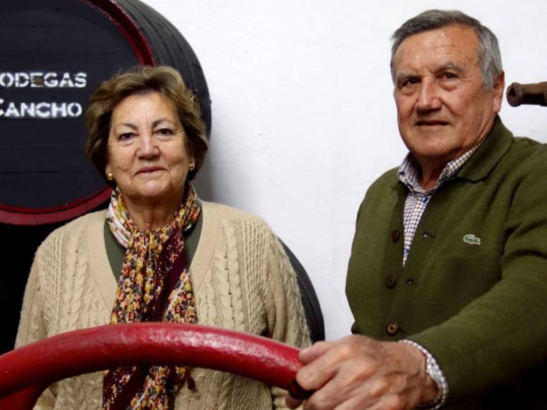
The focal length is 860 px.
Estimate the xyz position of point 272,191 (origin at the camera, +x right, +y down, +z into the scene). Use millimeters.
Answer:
(-2, -48, 3087)

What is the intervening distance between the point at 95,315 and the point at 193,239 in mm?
283

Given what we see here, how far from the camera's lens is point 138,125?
6.64 ft

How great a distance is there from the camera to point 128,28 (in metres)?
2.35

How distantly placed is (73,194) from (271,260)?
0.65m

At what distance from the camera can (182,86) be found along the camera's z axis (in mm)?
2088

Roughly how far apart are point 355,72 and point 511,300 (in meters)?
2.14

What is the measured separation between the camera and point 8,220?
7.69 feet

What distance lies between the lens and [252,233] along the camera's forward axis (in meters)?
2.05

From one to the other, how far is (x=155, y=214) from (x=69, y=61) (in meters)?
0.60

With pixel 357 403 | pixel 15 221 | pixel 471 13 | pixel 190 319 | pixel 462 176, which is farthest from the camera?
pixel 471 13

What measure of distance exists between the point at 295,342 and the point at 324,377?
50.8 inches

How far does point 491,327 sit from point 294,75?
223cm

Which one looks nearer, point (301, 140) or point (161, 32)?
point (161, 32)

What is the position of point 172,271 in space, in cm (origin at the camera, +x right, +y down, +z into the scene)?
(-23, 15, 196)

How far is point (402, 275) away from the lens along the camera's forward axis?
1523 mm

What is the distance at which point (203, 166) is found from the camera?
3.08 m

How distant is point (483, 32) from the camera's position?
1.59 metres

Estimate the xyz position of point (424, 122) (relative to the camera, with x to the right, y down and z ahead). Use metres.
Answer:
(0.28, -0.15, 1.58)

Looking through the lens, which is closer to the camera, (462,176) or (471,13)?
(462,176)

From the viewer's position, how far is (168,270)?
6.43 feet

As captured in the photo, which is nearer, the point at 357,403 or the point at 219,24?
the point at 357,403

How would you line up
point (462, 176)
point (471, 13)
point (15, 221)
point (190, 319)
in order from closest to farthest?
point (462, 176) → point (190, 319) → point (15, 221) → point (471, 13)
